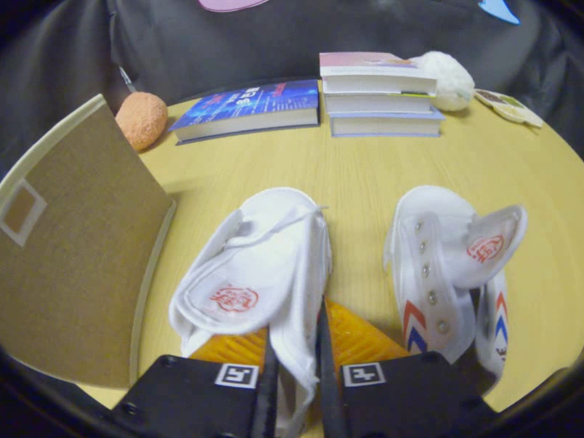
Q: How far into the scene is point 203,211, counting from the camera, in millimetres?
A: 258 millimetres.
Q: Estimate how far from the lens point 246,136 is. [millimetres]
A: 349 millimetres.
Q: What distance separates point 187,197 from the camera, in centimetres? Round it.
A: 28 centimetres.
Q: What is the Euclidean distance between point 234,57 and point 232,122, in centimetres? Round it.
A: 41 centimetres.
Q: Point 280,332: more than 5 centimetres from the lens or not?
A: Yes.
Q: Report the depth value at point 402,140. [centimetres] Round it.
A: 29 centimetres.
